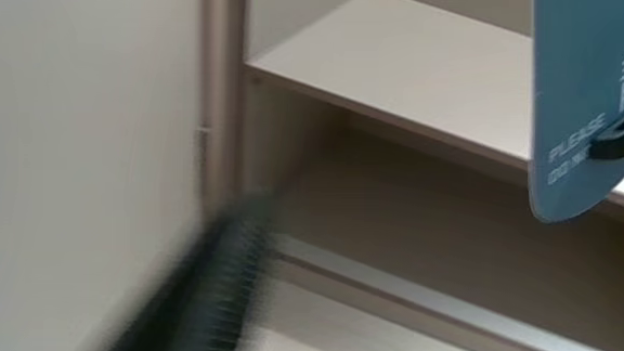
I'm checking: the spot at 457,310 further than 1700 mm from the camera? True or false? false
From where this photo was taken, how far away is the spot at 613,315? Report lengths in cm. roughly 116.1 cm
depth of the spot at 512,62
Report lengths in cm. roughly 121.9 cm
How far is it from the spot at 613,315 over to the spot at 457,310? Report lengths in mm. roughly 279 mm
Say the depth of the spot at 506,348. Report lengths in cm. roughly 113.9 cm
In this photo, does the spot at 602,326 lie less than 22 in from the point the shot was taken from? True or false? false
